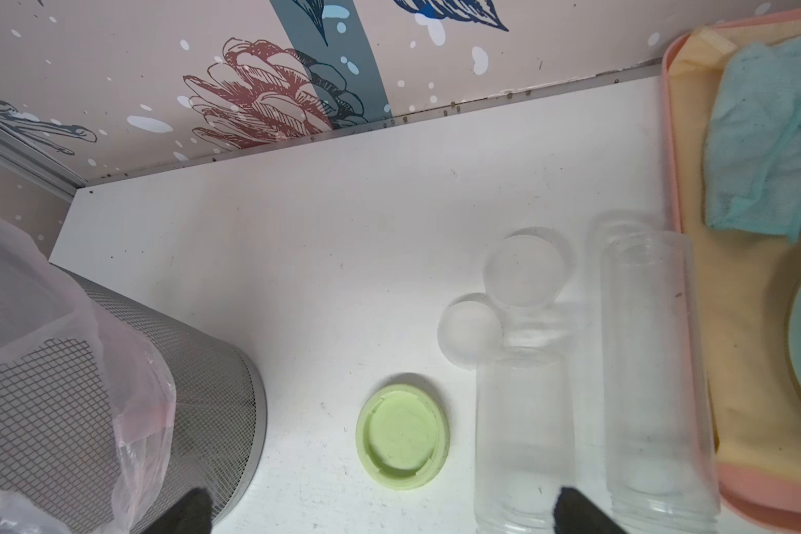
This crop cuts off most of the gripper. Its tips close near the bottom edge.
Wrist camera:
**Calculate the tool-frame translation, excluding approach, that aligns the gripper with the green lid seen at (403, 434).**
Right: 1.9 centimeters; down: 13.8 centimeters.

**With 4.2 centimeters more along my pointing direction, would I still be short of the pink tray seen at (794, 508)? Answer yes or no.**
Yes.

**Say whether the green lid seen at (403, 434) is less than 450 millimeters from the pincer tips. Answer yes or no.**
Yes.

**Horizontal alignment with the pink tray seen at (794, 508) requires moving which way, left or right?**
right

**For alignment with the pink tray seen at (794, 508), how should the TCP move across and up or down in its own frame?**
Right: 25.3 centimeters; down: 11.0 centimeters.

